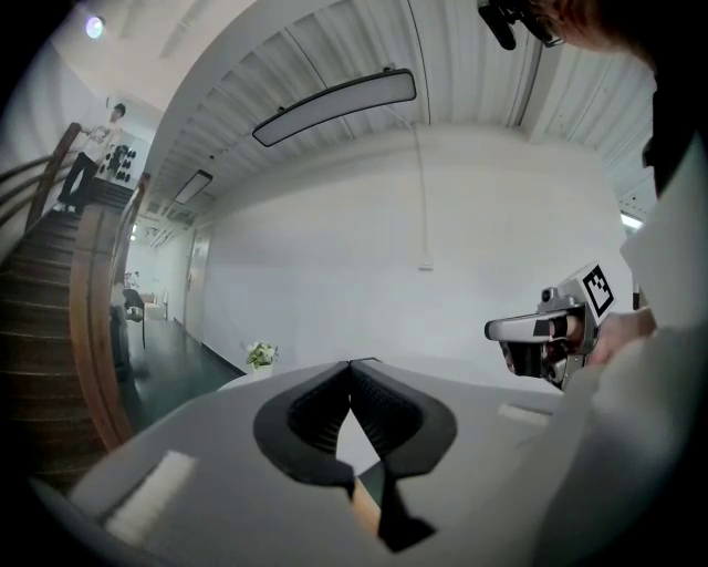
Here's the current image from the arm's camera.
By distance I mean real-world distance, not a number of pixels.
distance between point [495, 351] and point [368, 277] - 978 millimetres
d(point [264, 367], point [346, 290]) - 791 millimetres
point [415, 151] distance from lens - 1142 millimetres
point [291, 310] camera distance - 1408 millimetres
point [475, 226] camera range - 938 millimetres
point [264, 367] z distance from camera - 536 millimetres
